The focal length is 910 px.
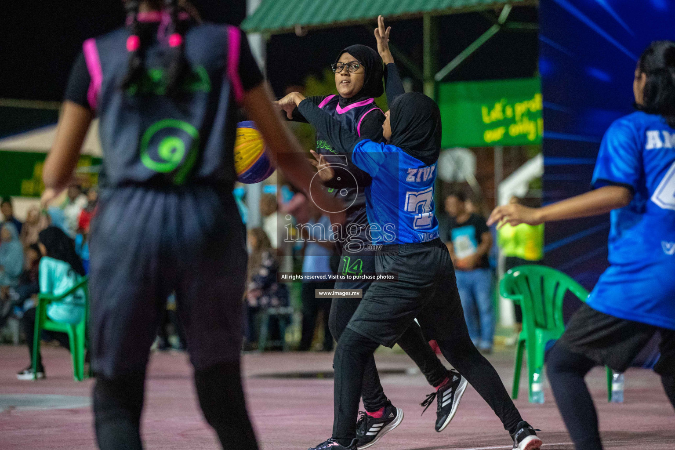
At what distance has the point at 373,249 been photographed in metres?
4.92

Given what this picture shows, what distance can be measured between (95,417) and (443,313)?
2264 millimetres

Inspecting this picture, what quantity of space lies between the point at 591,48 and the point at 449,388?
5.95 m

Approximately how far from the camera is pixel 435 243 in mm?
4691

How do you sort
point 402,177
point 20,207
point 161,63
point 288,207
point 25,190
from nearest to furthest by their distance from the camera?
point 161,63, point 402,177, point 288,207, point 25,190, point 20,207

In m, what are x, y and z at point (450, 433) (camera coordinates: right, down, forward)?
(0.74, 1.36, 5.97)

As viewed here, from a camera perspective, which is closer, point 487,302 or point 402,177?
point 402,177

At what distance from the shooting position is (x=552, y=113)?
1039cm

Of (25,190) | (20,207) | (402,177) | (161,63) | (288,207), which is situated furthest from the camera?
(20,207)

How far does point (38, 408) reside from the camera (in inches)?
278

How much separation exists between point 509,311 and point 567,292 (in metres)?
8.35

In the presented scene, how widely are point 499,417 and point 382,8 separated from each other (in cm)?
807

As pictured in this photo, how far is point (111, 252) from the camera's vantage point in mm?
2822

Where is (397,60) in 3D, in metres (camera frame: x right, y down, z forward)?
(0.93, -2.58, 14.28)

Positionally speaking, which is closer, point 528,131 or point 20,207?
point 528,131

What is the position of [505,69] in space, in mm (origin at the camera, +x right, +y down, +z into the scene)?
(2956, -2740, 16031)

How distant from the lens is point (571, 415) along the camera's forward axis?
11.8ft

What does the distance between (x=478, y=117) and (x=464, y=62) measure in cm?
355

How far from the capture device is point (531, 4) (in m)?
10.9

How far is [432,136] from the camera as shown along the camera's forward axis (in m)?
4.66

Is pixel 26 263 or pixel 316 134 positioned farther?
pixel 26 263

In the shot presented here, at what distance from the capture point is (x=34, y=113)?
919 inches

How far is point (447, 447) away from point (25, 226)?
443 inches
